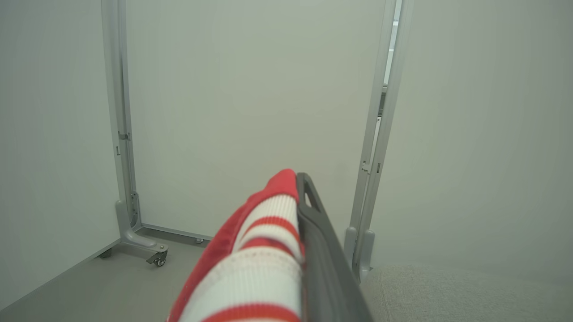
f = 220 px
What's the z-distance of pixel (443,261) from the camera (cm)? It's about 78.6 centimeters away.
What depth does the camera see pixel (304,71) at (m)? About 0.760 meters from the camera.
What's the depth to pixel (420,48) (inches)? 26.8 inches.
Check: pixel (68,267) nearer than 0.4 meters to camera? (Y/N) N
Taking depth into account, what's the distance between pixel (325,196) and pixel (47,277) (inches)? 37.2 inches
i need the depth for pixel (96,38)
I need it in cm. It's 70.0 centimeters away.
